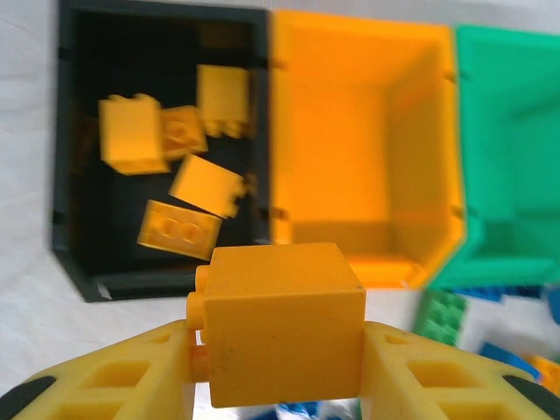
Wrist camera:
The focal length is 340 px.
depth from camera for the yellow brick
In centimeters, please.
7.8 cm.
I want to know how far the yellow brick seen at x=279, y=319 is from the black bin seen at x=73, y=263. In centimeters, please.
16.1 cm.
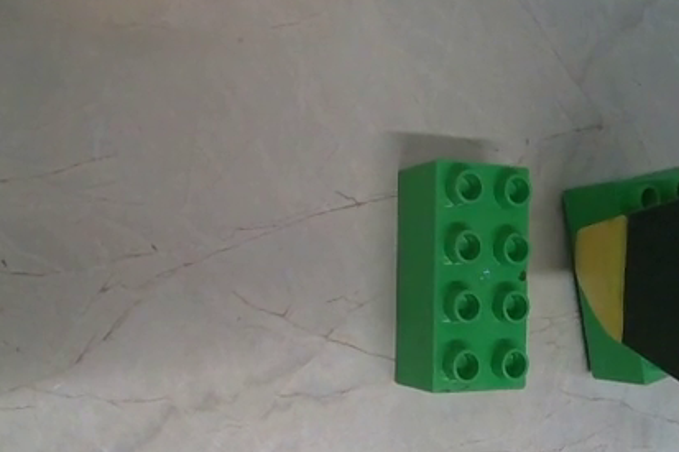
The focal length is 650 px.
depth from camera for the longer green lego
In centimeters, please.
17.7 cm.
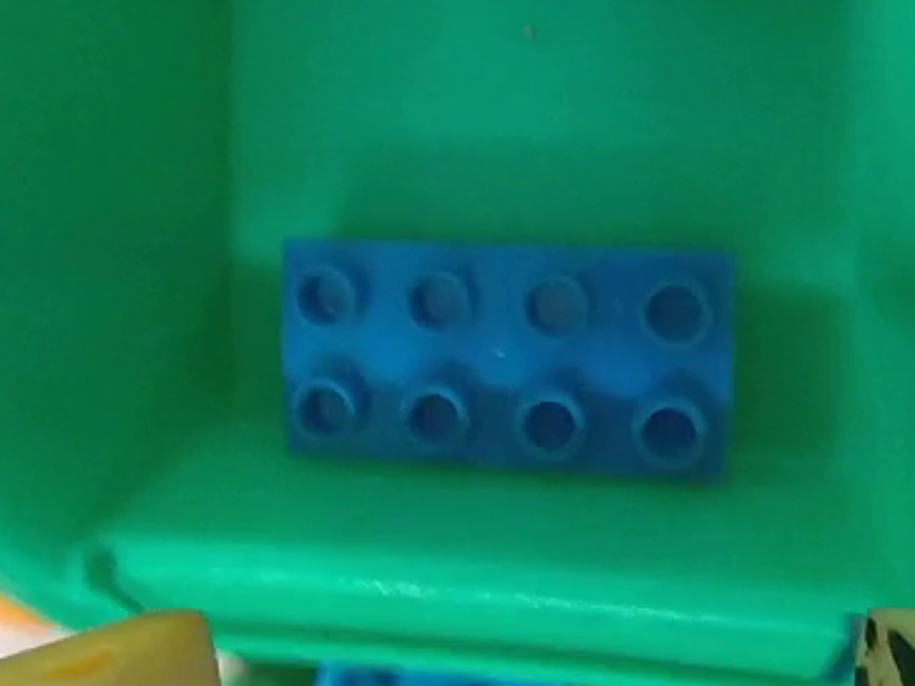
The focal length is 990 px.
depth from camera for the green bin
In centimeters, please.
11.4 cm.
